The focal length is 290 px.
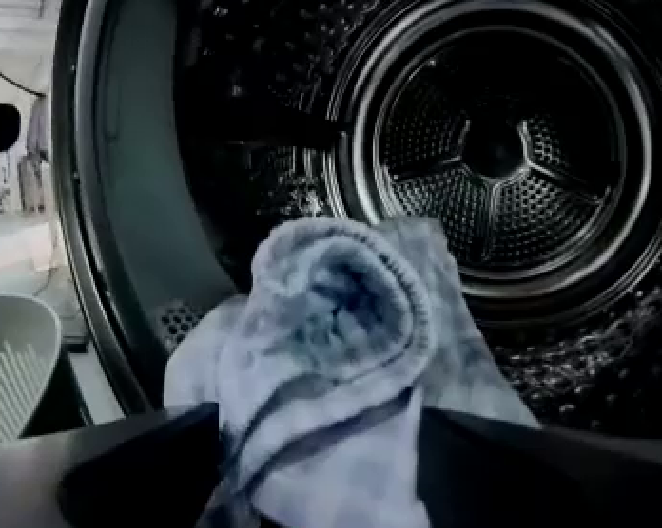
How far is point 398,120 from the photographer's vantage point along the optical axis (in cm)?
48.8

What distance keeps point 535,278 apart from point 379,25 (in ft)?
1.615

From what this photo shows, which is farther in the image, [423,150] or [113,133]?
[423,150]

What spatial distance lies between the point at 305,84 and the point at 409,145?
0.211 meters

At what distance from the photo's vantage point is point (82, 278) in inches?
5.72

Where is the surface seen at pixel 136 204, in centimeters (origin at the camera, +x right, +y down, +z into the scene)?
(-11.9, -3.7, 15.2)

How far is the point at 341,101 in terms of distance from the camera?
0.476 m

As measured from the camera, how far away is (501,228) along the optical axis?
17.33 inches

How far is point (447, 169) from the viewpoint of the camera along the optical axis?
18.25 inches

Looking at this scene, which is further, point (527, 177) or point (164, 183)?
point (527, 177)

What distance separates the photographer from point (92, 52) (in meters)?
0.110

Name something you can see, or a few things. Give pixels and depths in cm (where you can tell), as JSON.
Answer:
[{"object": "cloth", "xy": [345, 335]}, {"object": "steel drum", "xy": [516, 141], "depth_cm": 39.6}]

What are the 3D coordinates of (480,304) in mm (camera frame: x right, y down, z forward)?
(250, 68, 451)

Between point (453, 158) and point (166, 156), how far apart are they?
44.0cm

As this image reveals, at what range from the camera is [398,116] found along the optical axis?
0.487 metres

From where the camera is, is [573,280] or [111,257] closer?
[111,257]

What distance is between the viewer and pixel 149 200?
161 millimetres

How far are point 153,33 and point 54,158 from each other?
0.349 ft
